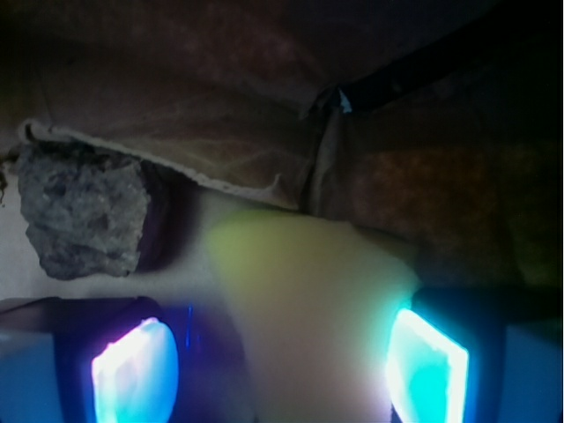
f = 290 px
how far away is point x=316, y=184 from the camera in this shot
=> 3.7 inches.
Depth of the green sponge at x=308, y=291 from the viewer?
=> 3.3 inches.
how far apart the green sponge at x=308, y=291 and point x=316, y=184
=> 1.3 inches.
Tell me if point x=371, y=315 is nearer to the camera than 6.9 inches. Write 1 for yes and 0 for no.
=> 1
